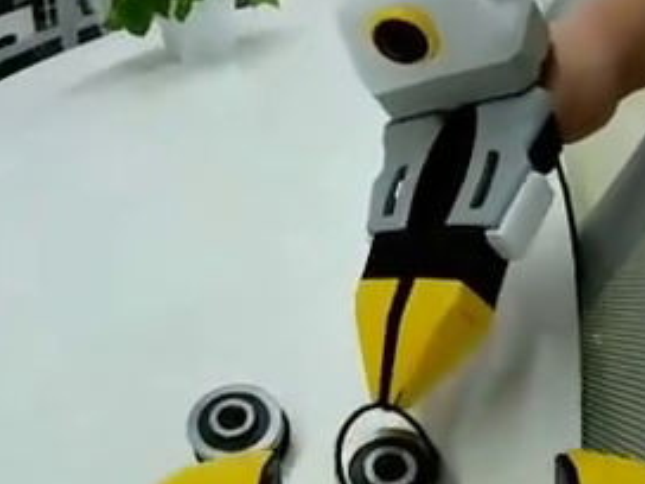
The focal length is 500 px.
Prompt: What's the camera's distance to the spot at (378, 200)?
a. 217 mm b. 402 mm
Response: a. 217 mm

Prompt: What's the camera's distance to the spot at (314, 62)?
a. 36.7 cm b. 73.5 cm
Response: b. 73.5 cm

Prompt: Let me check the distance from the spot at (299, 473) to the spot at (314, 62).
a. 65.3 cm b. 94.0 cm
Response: a. 65.3 cm

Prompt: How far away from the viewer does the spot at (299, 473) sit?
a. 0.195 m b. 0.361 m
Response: a. 0.195 m

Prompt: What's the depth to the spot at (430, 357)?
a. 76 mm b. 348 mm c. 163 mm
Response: c. 163 mm

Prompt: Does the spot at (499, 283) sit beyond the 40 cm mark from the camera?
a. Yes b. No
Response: b. No

